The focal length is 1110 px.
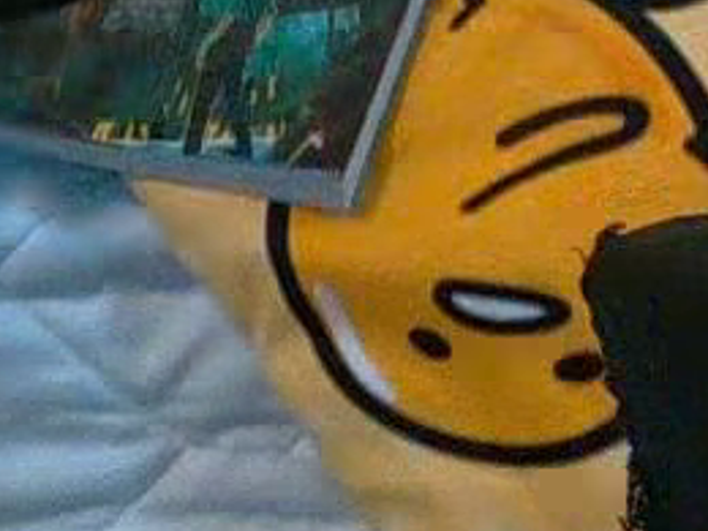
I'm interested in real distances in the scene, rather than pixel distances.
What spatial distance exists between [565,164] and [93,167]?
138mm

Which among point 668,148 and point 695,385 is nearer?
point 695,385

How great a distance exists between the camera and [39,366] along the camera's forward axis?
0.34 meters

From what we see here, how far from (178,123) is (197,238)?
0.03m

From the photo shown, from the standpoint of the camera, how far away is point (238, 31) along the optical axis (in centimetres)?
31.5

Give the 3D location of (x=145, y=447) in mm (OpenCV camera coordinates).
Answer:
(-66, 58, 353)

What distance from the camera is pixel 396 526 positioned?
0.956 ft

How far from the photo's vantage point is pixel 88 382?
1.132 feet

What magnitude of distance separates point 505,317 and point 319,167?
0.06 m

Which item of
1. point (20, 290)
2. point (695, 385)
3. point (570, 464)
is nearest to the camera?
point (695, 385)

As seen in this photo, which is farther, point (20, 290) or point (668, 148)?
point (20, 290)

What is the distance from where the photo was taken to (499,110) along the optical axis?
29.5cm

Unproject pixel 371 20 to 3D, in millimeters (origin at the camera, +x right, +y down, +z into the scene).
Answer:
(5, -67, 307)

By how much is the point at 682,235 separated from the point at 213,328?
0.25 meters

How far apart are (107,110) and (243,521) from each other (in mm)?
138

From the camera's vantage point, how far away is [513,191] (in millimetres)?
284

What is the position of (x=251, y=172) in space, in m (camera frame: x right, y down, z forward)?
(-0.027, -0.024, 0.290)

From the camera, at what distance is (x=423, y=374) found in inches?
11.27

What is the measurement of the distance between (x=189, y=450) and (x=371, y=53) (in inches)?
5.44

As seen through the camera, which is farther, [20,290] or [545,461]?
[20,290]

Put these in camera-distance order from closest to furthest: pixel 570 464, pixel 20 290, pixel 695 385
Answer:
1. pixel 695 385
2. pixel 570 464
3. pixel 20 290

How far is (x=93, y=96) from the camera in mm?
313

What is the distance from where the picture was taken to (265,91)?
11.88 inches
